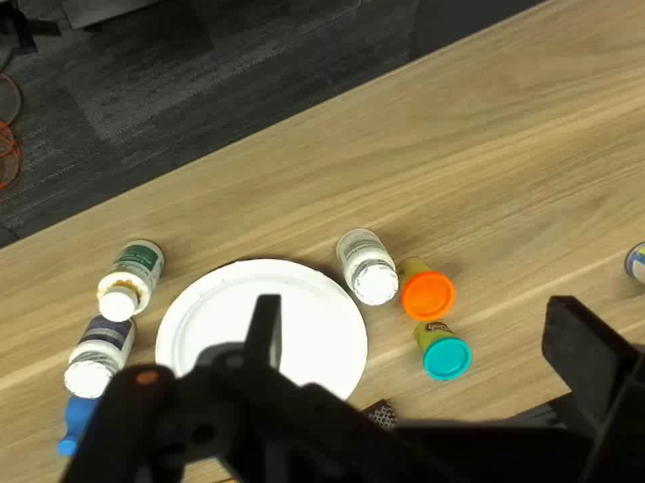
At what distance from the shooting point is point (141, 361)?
52.1 centimetres

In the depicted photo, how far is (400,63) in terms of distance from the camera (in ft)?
4.773

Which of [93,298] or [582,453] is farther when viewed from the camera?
[93,298]

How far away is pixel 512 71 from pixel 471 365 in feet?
1.080

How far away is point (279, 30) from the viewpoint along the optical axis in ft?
4.571

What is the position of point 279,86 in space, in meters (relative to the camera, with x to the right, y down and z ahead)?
(-0.127, -0.455, 1.444)

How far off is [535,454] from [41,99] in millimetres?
1605

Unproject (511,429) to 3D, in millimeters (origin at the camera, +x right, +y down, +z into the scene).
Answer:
(36, 36, 95)

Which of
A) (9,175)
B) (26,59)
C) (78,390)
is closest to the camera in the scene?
(78,390)

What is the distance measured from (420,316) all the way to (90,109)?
1.285 meters

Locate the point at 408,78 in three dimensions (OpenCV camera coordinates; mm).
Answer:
(77, -147, 445)

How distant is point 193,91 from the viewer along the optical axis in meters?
1.424

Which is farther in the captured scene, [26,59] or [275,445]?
[26,59]

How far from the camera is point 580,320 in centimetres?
13.8

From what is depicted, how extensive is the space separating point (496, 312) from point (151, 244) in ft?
1.241

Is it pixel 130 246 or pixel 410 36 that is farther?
pixel 410 36

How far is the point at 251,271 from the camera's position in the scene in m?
0.475

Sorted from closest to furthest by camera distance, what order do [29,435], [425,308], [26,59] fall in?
[425,308], [29,435], [26,59]

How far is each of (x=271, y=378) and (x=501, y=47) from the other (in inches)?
16.91

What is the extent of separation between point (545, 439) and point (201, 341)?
448 millimetres

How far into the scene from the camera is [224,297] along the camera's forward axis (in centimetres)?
48.8

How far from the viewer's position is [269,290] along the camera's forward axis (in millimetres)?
504

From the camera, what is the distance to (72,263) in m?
0.470
